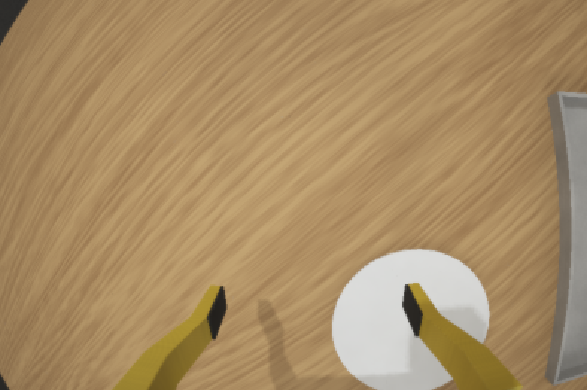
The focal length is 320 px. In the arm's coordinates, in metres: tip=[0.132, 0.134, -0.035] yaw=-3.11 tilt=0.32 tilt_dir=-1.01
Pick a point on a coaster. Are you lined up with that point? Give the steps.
Coaster: at (385, 328)
Going straight down, the gripper lands at: (324, 279)
Gap right in the picture ~ 0.039 m
Gap up in the picture ~ -0.031 m
Picture right, in the arm's axes = (cos(yaw), sin(yaw)) = (cos(-3.11), sin(-3.11)) = (-1.000, -0.032)
Picture up, in the arm's axes = (-sin(yaw), cos(yaw)) = (0.032, -1.000)
Move = gap right * picture right + gap up * picture up = 0.039 * (-1.000, -0.032) + (-0.031) * (0.032, -1.000) = (-0.040, 0.030) m
Goal = tip + move = (0.132, 0.134) + (-0.040, 0.030) = (0.092, 0.164) m
Distance to move = sqrt((-0.040)**2 + 0.030**2) = 0.050 m
Lined up (within 0.02 m)? 0.050 >= 0.02, so no
